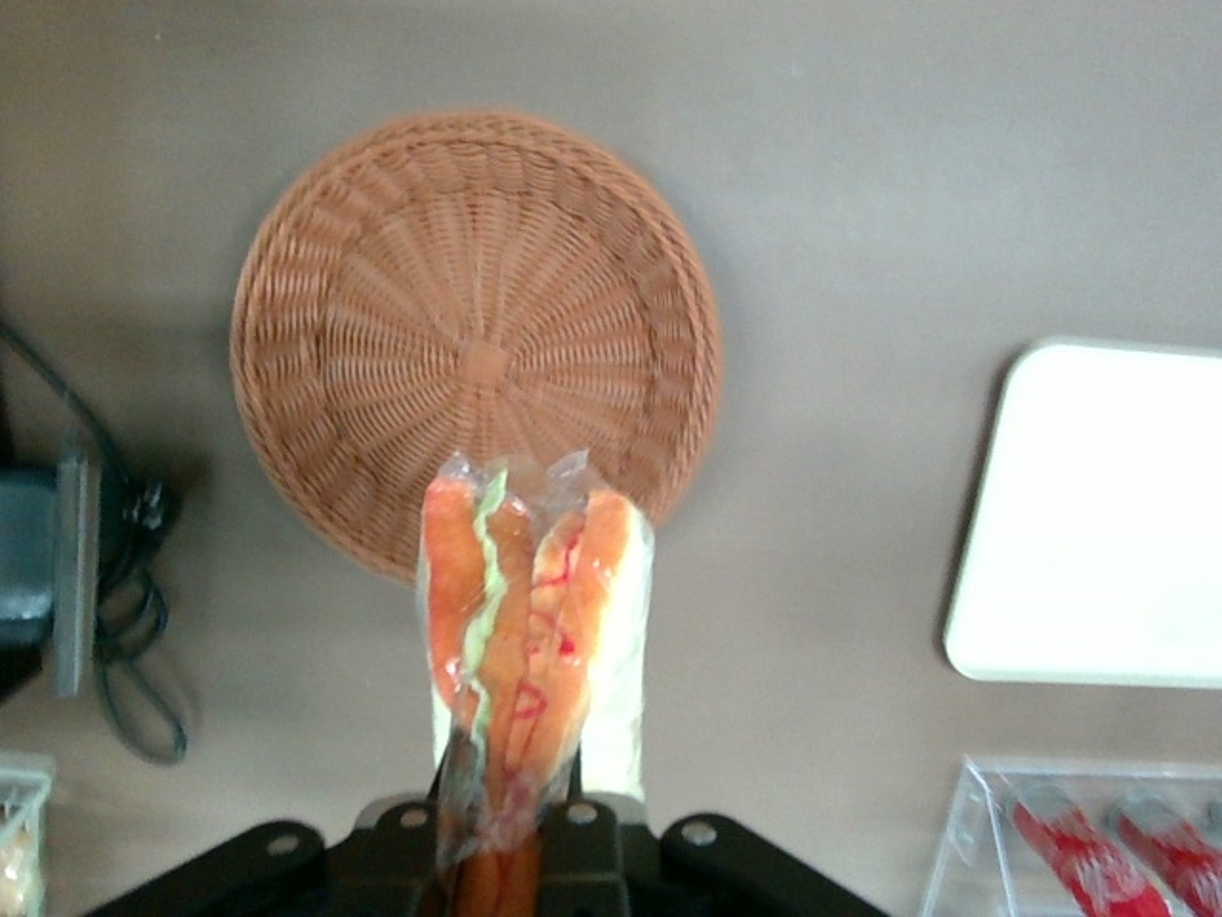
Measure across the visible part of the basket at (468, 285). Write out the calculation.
Real size ≈ 28.4 cm
Edges: (235, 387), (706, 282)
Size in the image = √((706 − 235)² + (387 − 282)²) = 483 px
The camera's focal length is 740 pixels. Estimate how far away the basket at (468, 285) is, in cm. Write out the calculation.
Depth = focal length × real size / size in the image = 740 × 28.4 / 483 = 43.5 cm
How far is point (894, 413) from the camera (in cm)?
52.5
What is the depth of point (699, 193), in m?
0.473
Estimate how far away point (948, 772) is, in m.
0.618
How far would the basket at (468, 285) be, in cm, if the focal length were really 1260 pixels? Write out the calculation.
Depth = focal length × real size / size in the image = 1260 × 28.4 / 483 = 74.1 cm
